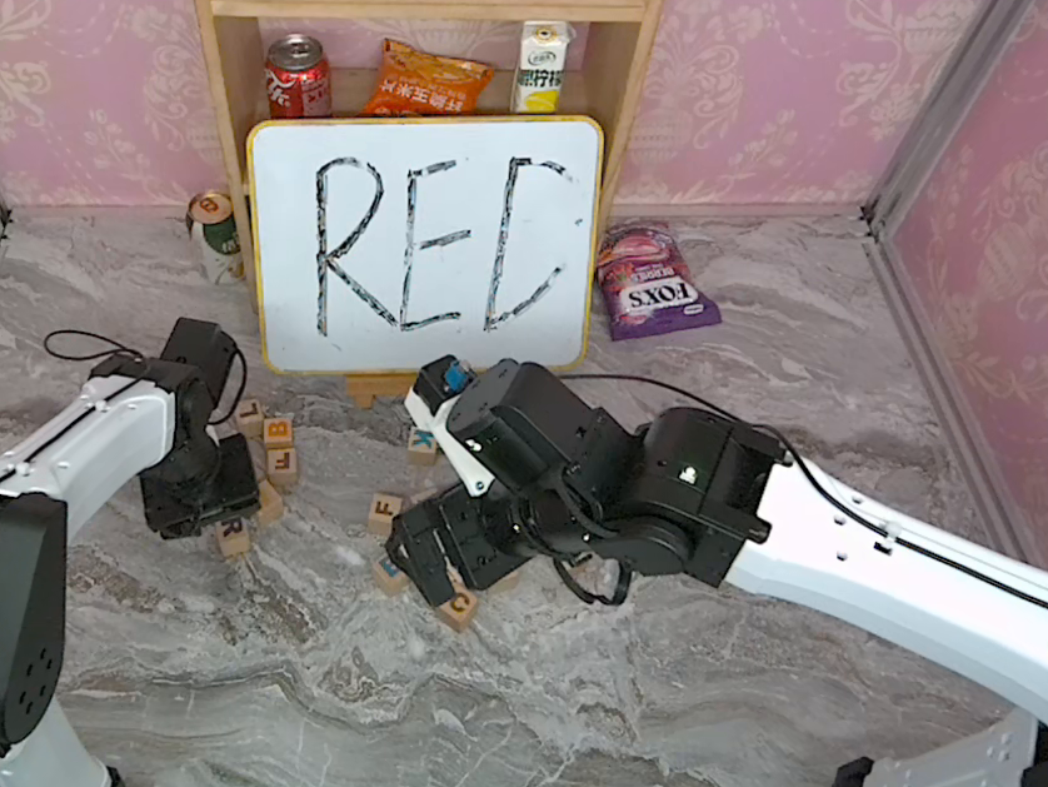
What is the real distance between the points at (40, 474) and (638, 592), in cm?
61.2
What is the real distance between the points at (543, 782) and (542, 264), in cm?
48.3
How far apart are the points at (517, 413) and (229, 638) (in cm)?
50.5
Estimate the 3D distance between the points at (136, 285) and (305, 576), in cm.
43.8
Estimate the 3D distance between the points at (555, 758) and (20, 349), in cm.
73.4
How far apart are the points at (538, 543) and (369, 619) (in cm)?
36.6
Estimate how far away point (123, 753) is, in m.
0.819
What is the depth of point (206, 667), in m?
0.866
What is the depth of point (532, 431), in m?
0.507
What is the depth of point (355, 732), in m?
0.829
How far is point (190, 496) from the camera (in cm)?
80.0
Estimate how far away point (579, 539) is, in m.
0.543
